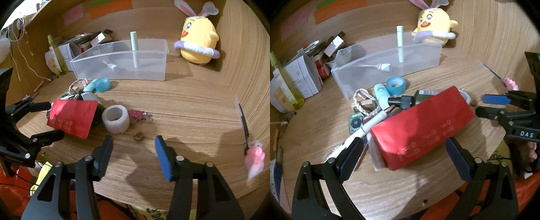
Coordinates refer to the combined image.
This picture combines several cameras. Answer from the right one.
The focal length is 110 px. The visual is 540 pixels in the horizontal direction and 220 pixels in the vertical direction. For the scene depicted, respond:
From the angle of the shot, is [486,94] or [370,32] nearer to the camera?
[486,94]

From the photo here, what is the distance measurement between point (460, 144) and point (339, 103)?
24.6 cm

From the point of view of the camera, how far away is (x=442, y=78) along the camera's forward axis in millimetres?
229

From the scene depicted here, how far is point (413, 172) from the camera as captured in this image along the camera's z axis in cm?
11.6

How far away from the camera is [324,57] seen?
24.9 cm

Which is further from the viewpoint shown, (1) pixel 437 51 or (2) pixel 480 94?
(1) pixel 437 51

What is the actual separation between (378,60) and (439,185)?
22.3 cm

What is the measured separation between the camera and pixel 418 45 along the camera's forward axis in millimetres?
191

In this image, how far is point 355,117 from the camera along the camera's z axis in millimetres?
157

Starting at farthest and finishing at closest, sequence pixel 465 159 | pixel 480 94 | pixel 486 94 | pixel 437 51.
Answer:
1. pixel 437 51
2. pixel 480 94
3. pixel 486 94
4. pixel 465 159

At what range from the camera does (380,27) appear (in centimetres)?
32.4

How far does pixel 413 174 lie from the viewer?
114 millimetres

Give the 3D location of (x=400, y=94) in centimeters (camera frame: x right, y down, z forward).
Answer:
(-0.9, -2.9, 20.3)

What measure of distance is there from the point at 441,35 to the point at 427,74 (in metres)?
0.184

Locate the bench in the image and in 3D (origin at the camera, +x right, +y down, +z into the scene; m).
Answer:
(319, 121), at (-0.187, 0.026, 0.173)

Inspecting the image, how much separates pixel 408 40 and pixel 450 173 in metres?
0.392

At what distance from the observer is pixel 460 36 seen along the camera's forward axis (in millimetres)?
314

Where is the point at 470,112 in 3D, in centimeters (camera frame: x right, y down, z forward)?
(8.9, 0.4, 12.3)

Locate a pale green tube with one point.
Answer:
(400, 44)
